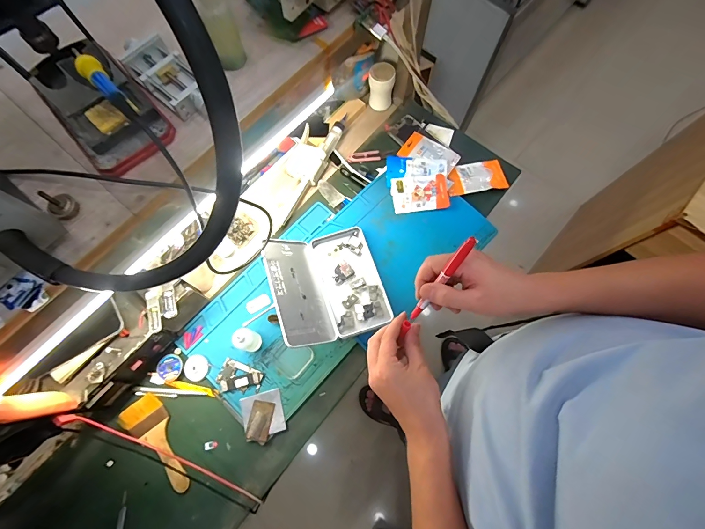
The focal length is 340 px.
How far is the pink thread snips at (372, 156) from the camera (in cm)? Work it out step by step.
Edge pixels: (347, 158), (392, 154)
Physical span: about 9.8 cm
Span in the image = sqrt((392 - 347)^2 + (158 - 154)^2) = 45 px
Depth = focal length * physical span / span in the image = 340 * 9.8 / 45 = 74.0 cm
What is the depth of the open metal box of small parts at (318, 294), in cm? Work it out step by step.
Edge pixels: (319, 237), (345, 338)
Physical span: about 18.3 cm
Span in the image = sqrt((345 - 319)^2 + (338 - 237)^2) = 104 px
Depth = focal length * physical span / span in the image = 340 * 18.3 / 104 = 59.8 cm
